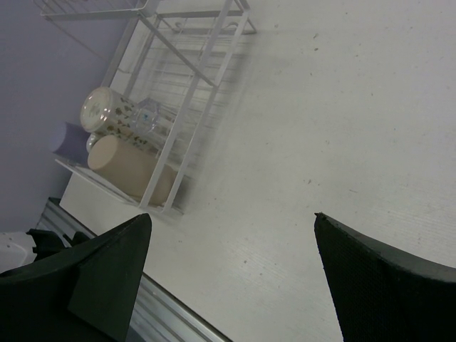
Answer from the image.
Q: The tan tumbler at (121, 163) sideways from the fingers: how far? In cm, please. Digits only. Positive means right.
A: -16.4
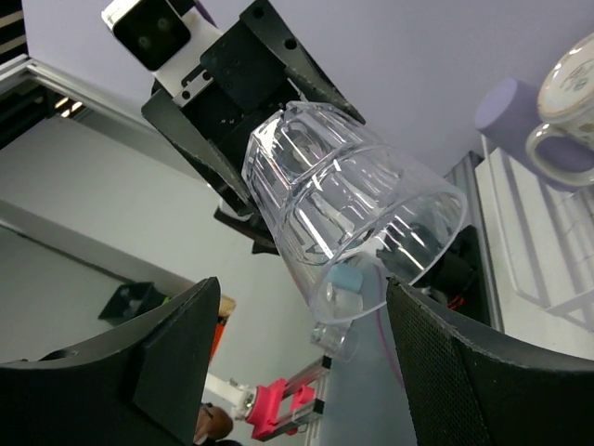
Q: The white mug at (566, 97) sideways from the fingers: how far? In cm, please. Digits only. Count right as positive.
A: 21.8
